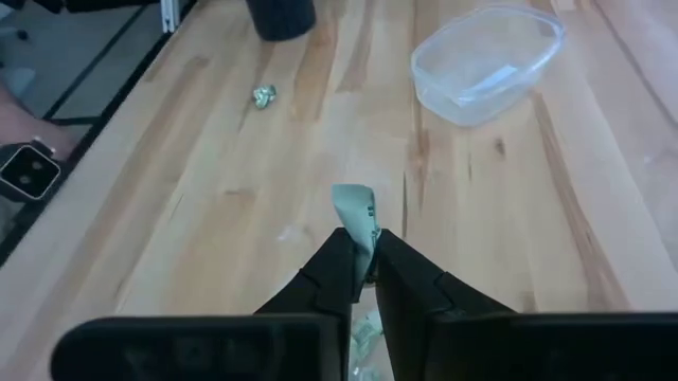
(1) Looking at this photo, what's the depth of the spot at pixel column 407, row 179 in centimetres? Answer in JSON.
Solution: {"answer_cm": 30.0}
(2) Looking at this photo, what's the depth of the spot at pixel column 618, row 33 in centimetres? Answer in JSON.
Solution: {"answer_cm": 36.8}
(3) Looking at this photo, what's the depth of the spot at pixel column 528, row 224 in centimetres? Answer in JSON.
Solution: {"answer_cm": 25.7}
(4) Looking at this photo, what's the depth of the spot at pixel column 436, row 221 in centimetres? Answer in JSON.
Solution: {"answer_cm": 27.1}
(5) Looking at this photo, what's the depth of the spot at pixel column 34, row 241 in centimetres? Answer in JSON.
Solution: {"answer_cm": 32.8}
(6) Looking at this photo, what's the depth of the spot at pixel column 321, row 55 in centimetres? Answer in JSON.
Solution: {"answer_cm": 43.5}
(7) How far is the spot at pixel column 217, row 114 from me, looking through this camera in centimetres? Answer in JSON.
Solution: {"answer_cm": 39.8}
